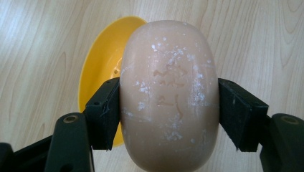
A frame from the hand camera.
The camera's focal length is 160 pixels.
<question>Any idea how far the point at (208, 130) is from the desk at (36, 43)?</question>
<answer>25.3 centimeters</answer>
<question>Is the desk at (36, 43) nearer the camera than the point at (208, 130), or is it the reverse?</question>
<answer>the point at (208, 130)</answer>
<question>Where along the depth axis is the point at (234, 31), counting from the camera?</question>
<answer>20.6 centimeters</answer>
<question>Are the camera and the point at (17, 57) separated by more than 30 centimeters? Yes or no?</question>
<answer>no</answer>
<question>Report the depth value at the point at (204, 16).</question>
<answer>21.1 centimeters</answer>
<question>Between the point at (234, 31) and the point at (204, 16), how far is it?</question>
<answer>4.6 centimeters</answer>
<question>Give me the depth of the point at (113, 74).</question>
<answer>19.6 centimeters</answer>
